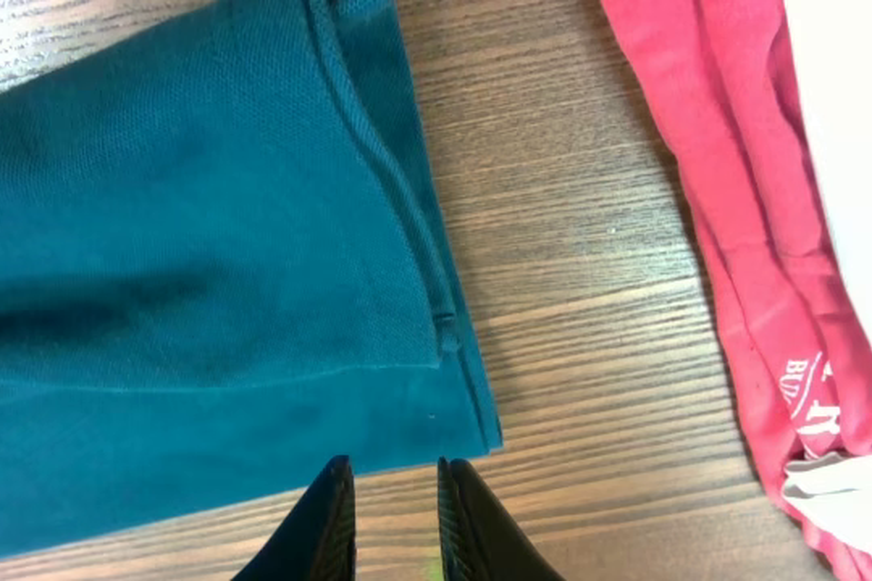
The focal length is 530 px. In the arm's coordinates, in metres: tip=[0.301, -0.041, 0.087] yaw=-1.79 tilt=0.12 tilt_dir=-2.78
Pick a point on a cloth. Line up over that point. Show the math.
Cloth: at (184, 321)
Spot straight below the gripper: (392, 265)
Error right in the image ≈ -0.070 m
Error up in the image ≈ -0.020 m
Image right, in the arm's axes = (cos(yaw), sin(yaw)) = (cos(-1.79), sin(-1.79)) = (-0.217, -0.976)
Image up, in the arm's axes = (-sin(yaw), cos(yaw)) = (0.976, -0.217)
Move = error right × image right + error up × image up = -0.070 × (-0.217, -0.976) + (-0.020) × (0.976, -0.217) = (-0.004, 0.073) m
New position = tip + move = (0.301, -0.041) + (-0.004, 0.073) = (0.297, 0.032) m
Distance to move = √((-0.004)² + 0.073²) = 0.073 m
Lined up before the move (within 0.02 m)? 0.073 ≥ 0.02, so no
